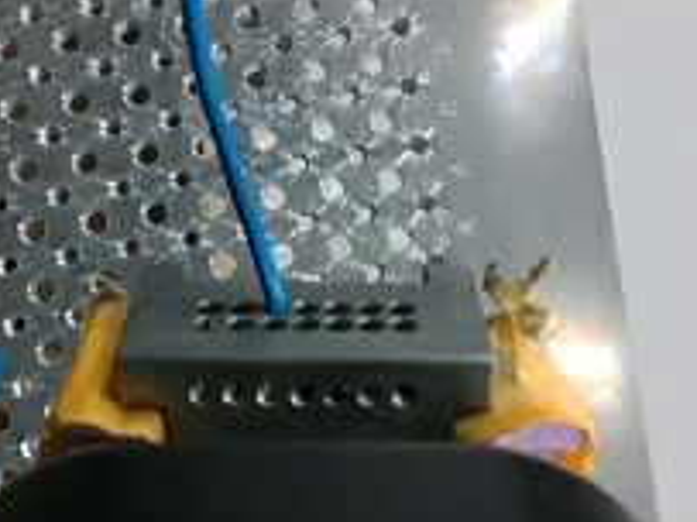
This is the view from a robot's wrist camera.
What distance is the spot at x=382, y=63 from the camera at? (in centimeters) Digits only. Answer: 35.0
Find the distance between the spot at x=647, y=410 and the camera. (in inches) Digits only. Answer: 14.5
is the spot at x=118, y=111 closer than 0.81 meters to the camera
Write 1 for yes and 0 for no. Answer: 1
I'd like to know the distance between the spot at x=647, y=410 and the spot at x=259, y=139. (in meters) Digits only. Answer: 0.166
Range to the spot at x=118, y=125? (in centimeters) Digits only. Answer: 34.2
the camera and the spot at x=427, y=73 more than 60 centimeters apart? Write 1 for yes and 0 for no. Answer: 0
